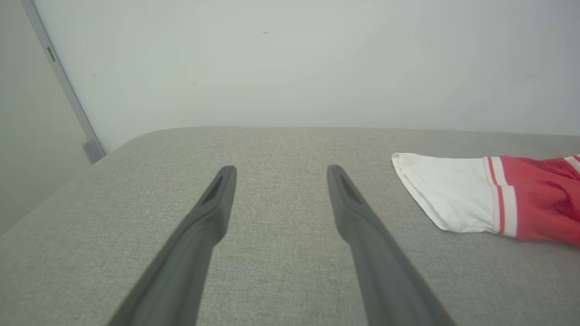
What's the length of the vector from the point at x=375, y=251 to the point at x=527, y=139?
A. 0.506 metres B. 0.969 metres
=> A. 0.506 metres
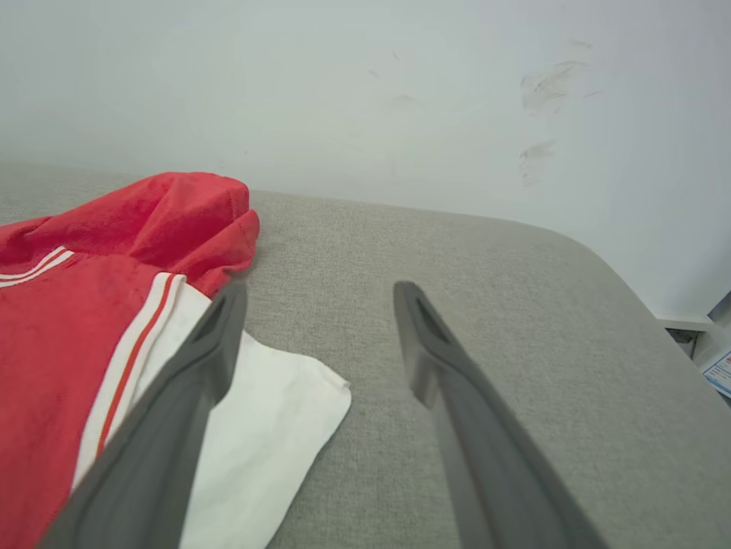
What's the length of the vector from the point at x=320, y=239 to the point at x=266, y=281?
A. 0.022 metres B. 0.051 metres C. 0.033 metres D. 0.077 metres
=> D. 0.077 metres
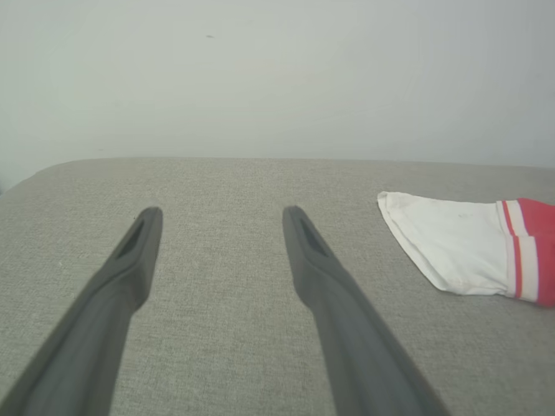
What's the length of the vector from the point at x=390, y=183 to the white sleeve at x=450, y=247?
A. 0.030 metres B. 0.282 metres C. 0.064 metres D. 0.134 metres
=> D. 0.134 metres
